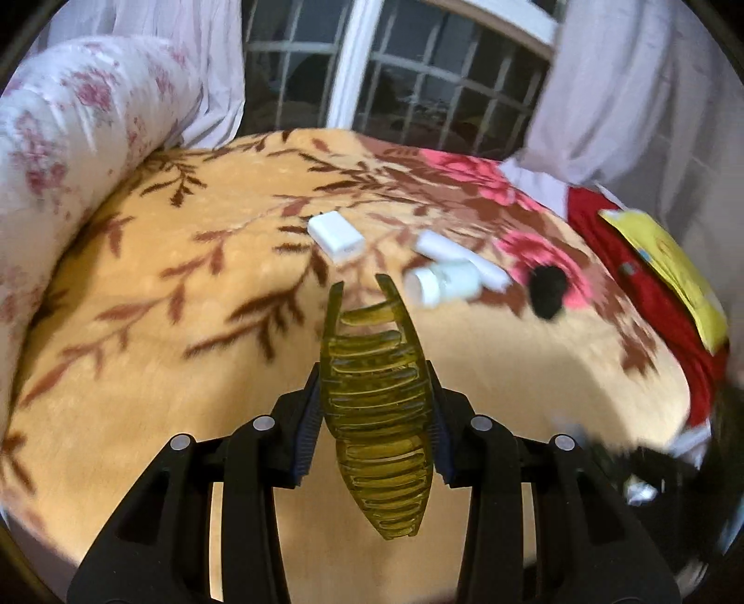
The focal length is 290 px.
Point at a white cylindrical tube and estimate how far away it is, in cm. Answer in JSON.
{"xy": [462, 266], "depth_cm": 27.2}
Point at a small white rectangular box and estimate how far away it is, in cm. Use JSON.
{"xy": [335, 237], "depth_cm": 27.6}
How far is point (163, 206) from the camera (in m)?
0.262
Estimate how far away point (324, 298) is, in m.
0.245
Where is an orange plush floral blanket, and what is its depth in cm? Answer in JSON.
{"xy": [139, 297], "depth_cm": 18.7}
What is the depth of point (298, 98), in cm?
54.7
